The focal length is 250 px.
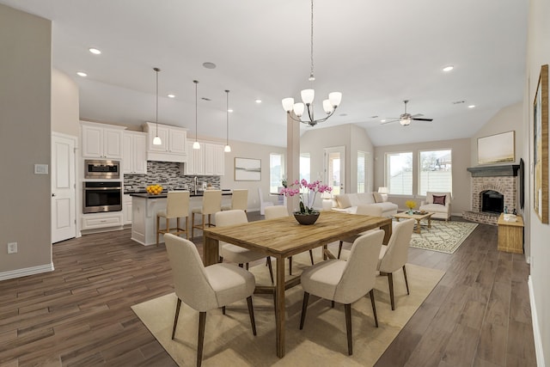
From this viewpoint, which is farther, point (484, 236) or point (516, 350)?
point (484, 236)

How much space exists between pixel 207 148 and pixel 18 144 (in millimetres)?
4885

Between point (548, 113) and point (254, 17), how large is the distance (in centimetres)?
272

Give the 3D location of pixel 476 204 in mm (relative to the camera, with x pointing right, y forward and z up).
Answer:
(5911, 7410, -630)

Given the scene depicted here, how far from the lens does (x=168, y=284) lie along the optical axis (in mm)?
2877

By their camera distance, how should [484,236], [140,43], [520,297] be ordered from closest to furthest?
[520,297] < [140,43] < [484,236]

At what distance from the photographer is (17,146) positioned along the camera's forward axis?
116 inches

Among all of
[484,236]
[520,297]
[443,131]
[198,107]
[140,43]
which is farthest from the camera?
[443,131]

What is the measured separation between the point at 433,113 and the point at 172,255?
25.8 feet

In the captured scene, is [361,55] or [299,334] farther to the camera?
[361,55]

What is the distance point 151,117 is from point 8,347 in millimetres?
5614

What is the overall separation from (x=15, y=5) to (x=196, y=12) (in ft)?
6.75

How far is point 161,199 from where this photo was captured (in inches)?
187

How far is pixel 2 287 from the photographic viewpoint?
273 cm

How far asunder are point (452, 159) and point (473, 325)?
7.49 metres

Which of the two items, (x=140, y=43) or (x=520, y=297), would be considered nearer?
(x=520, y=297)

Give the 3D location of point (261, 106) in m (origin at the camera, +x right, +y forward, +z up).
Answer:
(-0.33, 6.25, 1.91)

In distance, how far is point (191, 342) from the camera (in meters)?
1.86

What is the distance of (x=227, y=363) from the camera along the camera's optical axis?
1.65m

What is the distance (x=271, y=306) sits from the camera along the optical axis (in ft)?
7.89

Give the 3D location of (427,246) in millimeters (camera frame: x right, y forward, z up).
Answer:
(2727, 4516, -1121)

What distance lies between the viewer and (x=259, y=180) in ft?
31.0

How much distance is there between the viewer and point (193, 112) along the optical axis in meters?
6.72
